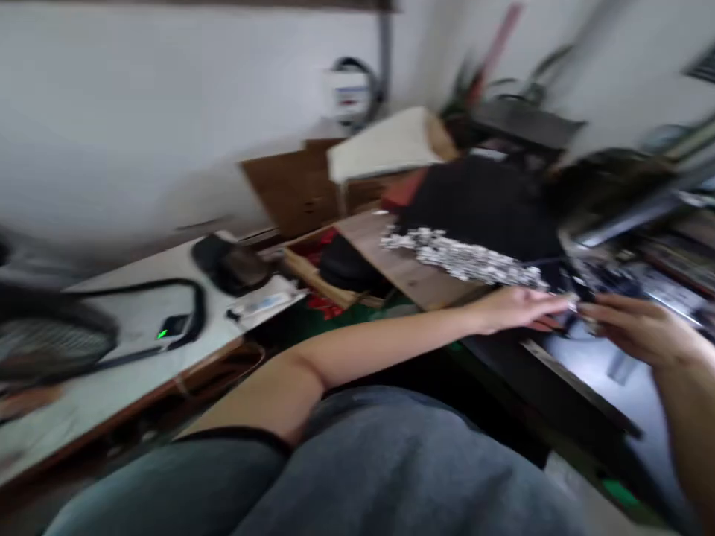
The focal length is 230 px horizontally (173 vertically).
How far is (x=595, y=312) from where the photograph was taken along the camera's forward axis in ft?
0.772

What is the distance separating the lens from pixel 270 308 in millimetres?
787

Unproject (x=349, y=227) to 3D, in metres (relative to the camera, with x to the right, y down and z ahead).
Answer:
(-0.012, -0.098, 0.428)

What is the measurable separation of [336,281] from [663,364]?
2.132 ft

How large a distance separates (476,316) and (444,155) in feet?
2.330

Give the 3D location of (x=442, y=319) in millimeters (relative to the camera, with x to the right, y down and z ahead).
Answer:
(96, 77, 249)

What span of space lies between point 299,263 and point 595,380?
2.437ft

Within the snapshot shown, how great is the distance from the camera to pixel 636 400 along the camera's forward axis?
247 mm

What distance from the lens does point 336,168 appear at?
70.5cm

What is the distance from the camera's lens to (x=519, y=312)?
23.5 cm

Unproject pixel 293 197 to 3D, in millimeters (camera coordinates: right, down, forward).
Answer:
(-254, -393, 1032)

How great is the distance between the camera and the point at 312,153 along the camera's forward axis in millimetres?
903

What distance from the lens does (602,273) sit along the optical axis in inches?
13.91

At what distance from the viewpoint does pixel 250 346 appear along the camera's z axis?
848 millimetres

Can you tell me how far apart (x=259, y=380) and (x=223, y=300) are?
599 millimetres

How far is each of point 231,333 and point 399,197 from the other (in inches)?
27.44

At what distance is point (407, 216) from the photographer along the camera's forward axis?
0.383 metres
